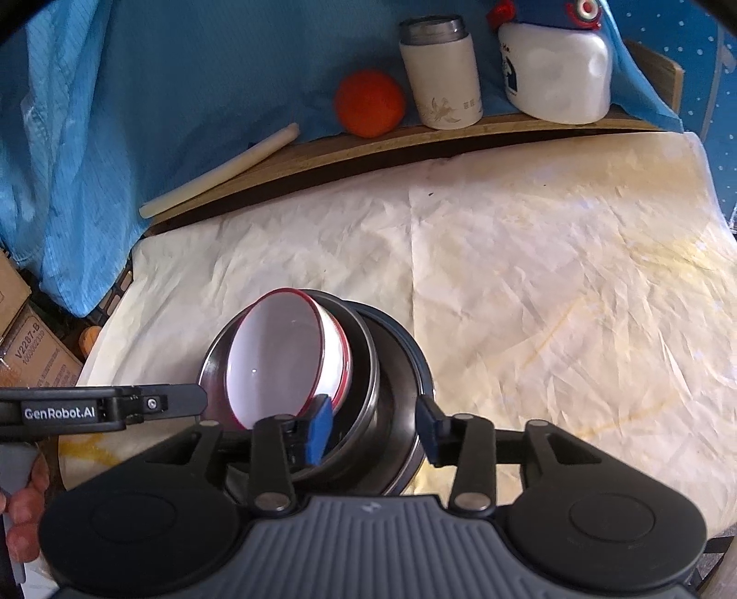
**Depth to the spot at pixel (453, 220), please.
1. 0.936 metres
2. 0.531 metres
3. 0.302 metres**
3

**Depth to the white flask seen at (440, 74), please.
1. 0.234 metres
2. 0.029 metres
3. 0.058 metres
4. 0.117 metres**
1

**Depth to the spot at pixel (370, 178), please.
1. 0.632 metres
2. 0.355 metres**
2

